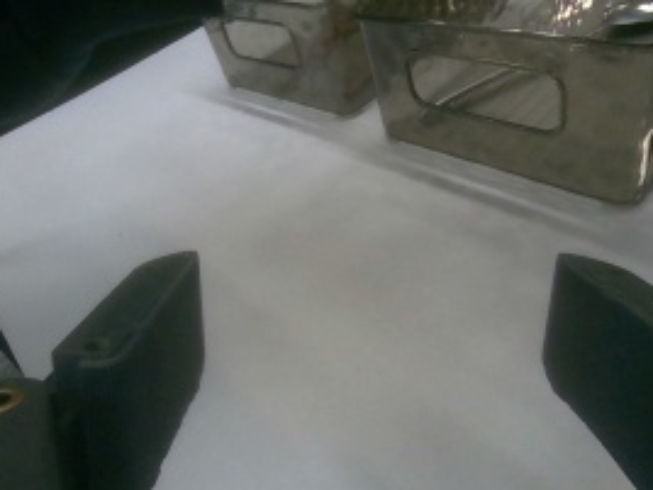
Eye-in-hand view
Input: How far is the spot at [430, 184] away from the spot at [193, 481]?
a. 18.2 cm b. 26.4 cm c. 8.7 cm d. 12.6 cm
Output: a
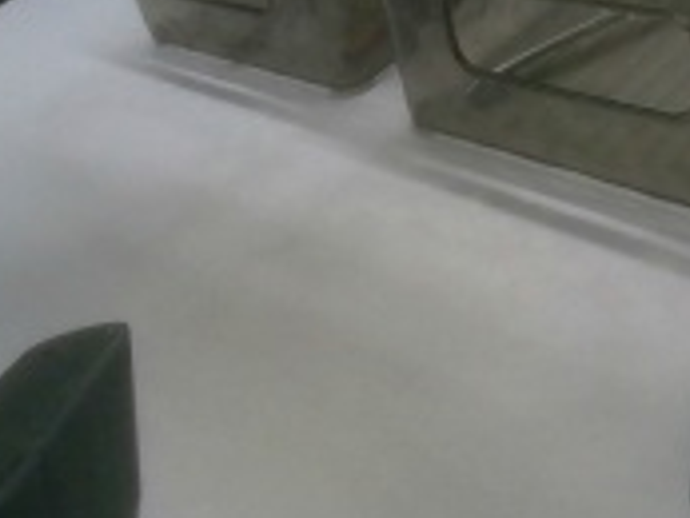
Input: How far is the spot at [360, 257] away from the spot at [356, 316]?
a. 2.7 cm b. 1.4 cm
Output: a
